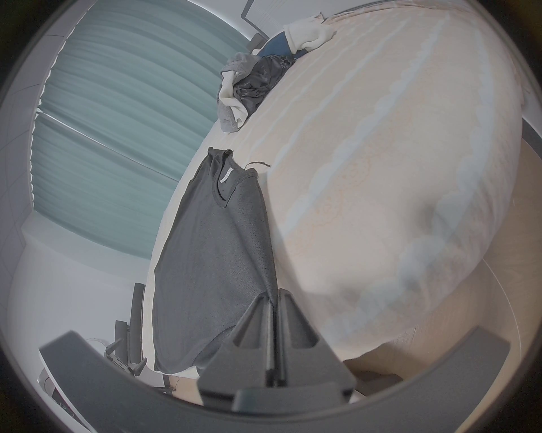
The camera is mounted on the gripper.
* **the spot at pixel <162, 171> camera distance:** 138cm
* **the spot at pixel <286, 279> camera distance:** 10cm
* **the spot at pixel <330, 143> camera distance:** 11cm
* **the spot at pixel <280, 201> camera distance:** 13cm
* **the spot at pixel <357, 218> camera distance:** 8cm
